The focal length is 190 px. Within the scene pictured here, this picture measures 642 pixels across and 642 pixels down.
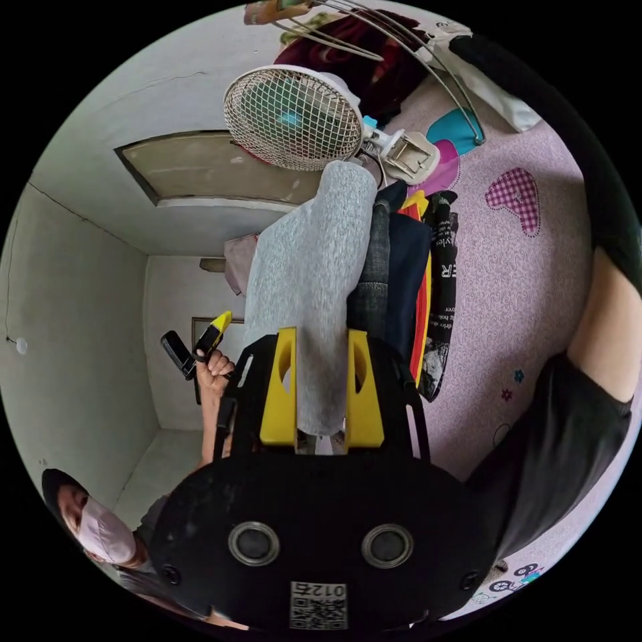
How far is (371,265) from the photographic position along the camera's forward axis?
269 mm

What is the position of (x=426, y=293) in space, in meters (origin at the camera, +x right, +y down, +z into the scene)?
(0.196, -0.062, 0.315)

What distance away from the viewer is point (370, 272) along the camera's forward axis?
0.270 m

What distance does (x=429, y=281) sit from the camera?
0.313 metres

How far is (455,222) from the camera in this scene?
0.272 meters

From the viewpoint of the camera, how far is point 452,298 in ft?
0.927

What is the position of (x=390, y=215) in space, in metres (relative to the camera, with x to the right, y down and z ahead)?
(0.124, -0.198, 0.287)

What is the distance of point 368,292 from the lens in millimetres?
273

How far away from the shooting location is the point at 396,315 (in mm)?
288

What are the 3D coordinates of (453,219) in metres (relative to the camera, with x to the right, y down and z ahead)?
(0.253, -0.206, 0.271)

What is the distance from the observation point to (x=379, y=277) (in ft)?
0.885

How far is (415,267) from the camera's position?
276 millimetres
